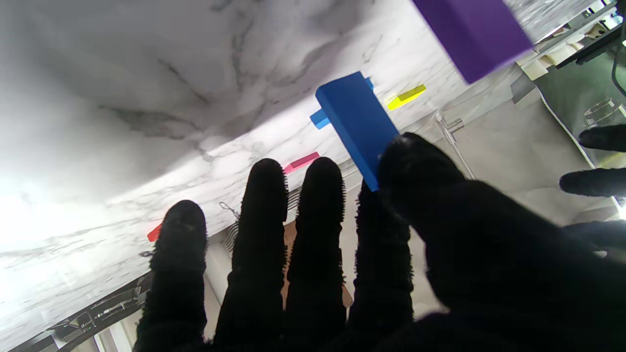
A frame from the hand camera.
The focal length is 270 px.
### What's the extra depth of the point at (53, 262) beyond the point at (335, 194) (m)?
0.053 m.

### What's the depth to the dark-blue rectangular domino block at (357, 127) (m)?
0.091 m.

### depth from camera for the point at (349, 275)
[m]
0.657 m.

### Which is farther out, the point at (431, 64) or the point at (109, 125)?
The point at (431, 64).

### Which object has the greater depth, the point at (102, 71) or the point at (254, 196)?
The point at (254, 196).

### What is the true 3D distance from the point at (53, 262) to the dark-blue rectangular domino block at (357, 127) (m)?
0.191 m.

